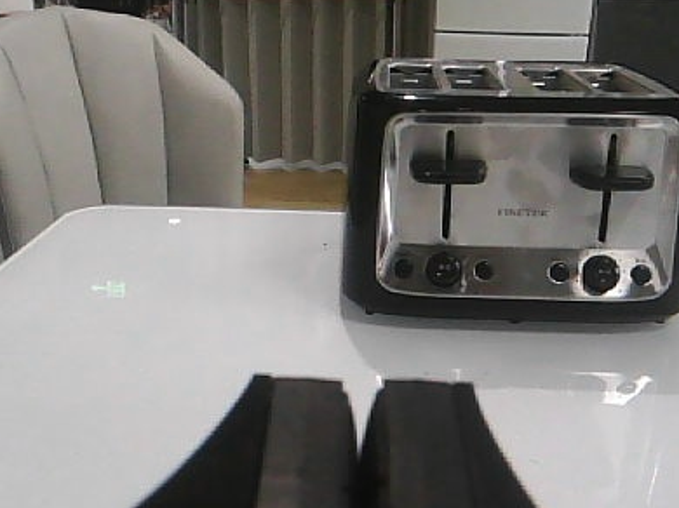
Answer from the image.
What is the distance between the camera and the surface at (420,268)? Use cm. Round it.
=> 64 cm
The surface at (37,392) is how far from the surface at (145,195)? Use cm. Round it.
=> 117 cm
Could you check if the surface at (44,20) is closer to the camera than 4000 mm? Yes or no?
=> yes
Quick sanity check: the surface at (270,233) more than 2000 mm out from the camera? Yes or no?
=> no
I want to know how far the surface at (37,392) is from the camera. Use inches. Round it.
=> 22 in
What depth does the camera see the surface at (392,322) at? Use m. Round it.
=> 0.66 m
